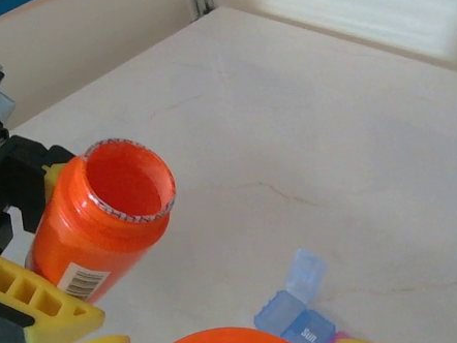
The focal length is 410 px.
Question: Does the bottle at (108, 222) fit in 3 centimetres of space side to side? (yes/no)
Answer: No.

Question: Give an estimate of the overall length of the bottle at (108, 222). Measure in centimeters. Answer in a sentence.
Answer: Judging from the image, the bottle at (108, 222) is about 8.0 centimetres long.

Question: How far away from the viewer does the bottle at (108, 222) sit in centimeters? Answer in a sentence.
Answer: The range from the camera to the bottle at (108, 222) is 16.0 centimetres.

